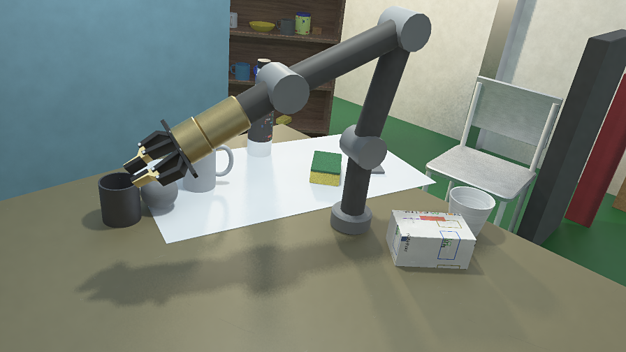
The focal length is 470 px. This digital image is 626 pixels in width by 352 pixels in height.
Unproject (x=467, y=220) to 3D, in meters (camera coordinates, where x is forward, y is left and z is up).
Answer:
(0.909, -0.296, -0.085)

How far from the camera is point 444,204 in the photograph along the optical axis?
104.7 centimetres

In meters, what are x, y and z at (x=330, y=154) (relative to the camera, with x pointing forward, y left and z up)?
(1.130, -0.043, 0.053)

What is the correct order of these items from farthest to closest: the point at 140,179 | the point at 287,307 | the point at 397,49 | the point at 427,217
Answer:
the point at 427,217, the point at 397,49, the point at 287,307, the point at 140,179

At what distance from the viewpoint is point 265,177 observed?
106.9 centimetres

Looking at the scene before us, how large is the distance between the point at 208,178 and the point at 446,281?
50.5 centimetres

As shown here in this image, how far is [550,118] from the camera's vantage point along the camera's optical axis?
2260 millimetres

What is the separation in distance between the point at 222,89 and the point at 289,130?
0.32 m

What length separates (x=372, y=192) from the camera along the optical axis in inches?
41.65

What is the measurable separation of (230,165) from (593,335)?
714 millimetres

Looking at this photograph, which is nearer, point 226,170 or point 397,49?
point 397,49

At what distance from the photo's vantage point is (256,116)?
69.6 cm

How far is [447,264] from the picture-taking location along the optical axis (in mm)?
837

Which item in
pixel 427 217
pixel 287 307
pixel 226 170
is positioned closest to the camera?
pixel 287 307

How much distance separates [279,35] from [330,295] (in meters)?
2.22

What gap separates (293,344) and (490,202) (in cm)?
50.4

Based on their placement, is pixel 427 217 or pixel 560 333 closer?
pixel 560 333

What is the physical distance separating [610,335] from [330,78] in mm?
590

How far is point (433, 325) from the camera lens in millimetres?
714

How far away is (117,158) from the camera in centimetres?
132.7

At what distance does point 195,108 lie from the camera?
57.31 inches

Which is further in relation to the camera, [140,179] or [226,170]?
[226,170]

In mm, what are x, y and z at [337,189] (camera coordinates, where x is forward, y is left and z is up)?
(1052, -54, -30)
